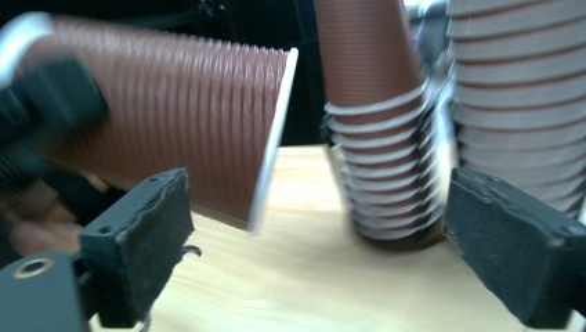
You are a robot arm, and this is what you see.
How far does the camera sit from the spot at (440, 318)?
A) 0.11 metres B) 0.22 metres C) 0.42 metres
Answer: B
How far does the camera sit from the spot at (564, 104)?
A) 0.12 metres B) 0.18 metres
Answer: B
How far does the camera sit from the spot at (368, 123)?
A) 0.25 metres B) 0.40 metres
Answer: A
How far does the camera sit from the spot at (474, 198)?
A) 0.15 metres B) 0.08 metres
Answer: B
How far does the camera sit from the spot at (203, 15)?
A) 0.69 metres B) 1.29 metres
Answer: B
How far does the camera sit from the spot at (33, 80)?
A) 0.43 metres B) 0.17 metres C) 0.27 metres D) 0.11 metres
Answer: D
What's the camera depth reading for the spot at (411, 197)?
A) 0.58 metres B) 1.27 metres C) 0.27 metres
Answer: C
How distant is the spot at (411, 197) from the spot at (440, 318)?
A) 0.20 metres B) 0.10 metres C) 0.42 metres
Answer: B
